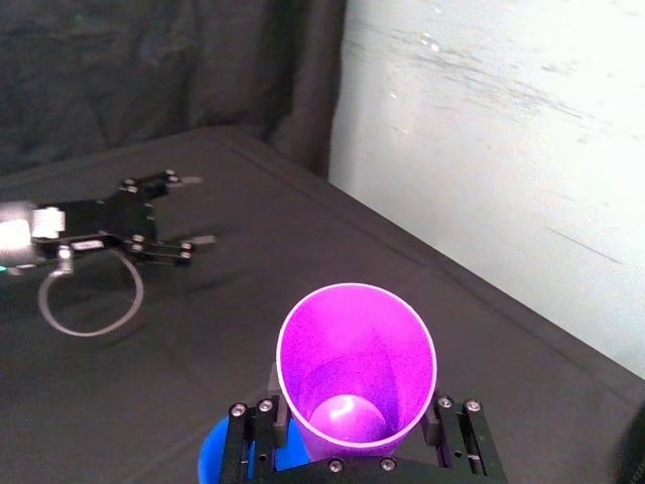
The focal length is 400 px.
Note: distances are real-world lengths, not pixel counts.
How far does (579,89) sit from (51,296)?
754 mm

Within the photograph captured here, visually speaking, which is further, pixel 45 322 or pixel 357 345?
pixel 45 322

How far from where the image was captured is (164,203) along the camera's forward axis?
2.013ft

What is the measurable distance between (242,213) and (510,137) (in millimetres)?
473

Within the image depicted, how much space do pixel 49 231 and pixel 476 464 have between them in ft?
1.212

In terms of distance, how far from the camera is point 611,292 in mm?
643

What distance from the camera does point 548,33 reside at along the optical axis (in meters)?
0.578

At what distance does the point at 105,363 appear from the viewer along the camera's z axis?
39.0 centimetres

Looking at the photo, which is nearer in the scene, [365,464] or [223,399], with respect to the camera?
[365,464]

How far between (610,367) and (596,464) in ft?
0.384

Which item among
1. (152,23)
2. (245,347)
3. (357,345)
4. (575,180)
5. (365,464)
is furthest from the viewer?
(152,23)

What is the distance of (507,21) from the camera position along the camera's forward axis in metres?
0.616

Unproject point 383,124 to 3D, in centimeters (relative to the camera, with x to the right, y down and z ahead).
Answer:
(12.9, -28.0, 89.6)

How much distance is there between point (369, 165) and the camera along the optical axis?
979mm

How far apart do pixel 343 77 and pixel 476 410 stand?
3.001 feet

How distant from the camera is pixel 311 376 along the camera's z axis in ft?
0.613

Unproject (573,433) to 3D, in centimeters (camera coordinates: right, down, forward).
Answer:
(22.2, 16.6, 35.3)

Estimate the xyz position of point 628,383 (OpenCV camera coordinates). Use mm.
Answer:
(302, 136, 394)

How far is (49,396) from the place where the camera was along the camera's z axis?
14.17 inches

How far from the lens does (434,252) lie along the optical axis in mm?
545

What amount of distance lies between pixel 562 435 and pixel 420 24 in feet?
2.289

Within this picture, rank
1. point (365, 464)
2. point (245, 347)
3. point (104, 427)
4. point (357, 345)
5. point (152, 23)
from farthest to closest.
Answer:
point (152, 23) → point (245, 347) → point (104, 427) → point (357, 345) → point (365, 464)
